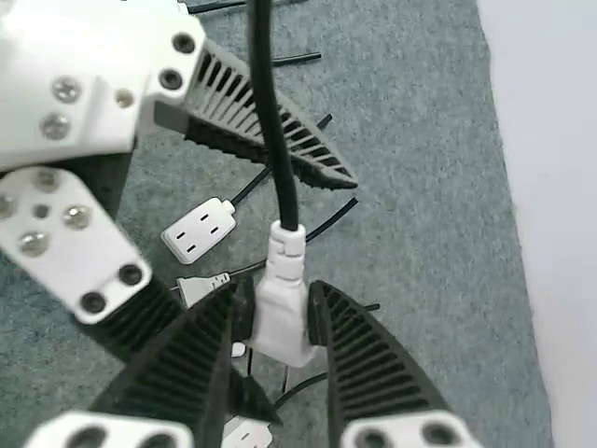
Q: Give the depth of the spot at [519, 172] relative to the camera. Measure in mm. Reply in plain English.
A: About 477mm.
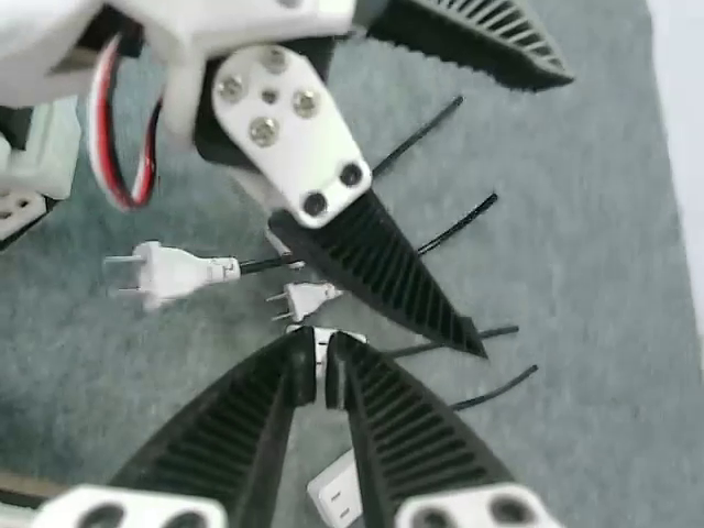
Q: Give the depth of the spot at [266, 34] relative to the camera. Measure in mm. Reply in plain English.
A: About 95mm.
